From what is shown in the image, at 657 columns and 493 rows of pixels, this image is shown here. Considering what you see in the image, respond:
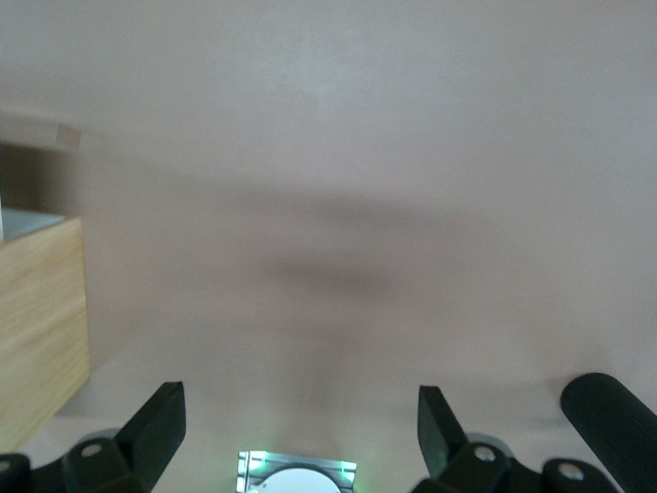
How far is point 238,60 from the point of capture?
46.8 centimetres

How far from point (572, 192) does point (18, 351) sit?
0.69m

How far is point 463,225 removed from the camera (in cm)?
52.4

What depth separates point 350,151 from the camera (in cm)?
49.8

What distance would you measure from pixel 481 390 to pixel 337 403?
22.1 centimetres

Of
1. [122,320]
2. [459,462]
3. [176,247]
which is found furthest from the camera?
[122,320]

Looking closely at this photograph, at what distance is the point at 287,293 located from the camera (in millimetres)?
556

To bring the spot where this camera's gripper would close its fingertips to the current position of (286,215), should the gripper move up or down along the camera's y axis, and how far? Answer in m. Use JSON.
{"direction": "up", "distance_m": 0.103}

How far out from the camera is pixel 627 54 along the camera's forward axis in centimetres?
46.0

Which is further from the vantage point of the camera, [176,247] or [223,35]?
[176,247]

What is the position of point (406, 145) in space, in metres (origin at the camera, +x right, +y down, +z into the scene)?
(0.093, -0.128, 0.494)

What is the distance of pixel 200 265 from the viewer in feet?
1.79

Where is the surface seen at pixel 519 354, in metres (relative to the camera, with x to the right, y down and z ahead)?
(0.278, 0.157, 0.581)

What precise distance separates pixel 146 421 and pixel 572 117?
547 mm

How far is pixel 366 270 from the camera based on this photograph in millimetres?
544

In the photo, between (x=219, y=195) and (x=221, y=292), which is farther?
(x=221, y=292)

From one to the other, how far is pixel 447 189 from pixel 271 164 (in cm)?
22.7

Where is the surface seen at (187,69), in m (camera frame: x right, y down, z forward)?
(-0.172, -0.213, 0.471)

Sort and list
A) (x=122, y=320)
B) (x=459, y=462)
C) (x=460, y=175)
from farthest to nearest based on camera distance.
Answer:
(x=122, y=320) → (x=460, y=175) → (x=459, y=462)

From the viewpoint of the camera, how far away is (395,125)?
0.49 meters

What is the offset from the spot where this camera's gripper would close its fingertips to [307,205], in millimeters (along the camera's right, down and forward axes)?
(-20, -115, 355)

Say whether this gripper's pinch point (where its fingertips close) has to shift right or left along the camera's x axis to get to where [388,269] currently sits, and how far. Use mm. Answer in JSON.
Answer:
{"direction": "right", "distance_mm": 89}

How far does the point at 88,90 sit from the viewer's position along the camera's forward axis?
1.573ft

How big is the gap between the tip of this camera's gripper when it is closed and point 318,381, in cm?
45.8

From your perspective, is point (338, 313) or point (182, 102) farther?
point (338, 313)

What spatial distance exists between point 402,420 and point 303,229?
13.47 inches

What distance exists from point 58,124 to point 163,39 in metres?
0.17
